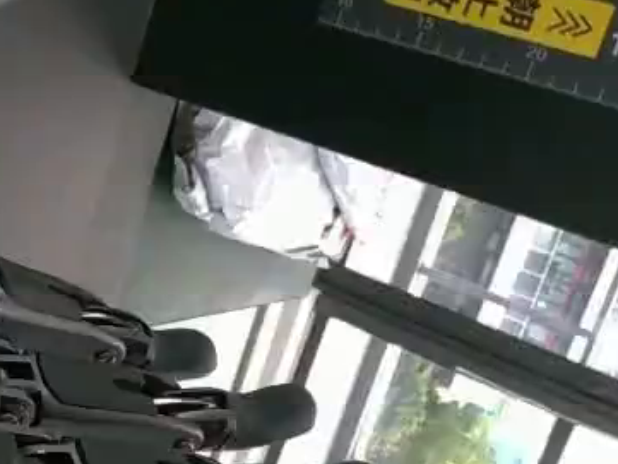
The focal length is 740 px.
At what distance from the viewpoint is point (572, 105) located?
0.300m

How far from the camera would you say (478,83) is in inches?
12.34

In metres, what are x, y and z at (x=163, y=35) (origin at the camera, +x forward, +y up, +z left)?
(0.371, 0.099, 0.074)

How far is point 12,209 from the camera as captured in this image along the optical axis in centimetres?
32.9

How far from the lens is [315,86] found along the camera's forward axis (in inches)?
13.43

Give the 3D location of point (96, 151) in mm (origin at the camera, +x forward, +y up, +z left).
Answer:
(372, 41, 108)

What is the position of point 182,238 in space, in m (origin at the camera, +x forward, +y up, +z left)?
(0.506, -0.005, 0.087)

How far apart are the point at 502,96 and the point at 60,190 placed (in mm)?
209

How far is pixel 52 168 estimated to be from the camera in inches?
13.60

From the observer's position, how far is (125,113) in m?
0.382

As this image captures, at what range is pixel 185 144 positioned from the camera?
1.463 ft

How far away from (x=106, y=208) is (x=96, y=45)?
0.090 m

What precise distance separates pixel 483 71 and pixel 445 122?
0.085ft

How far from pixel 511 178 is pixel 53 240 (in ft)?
0.715

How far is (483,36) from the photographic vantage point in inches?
12.30

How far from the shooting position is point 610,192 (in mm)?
295
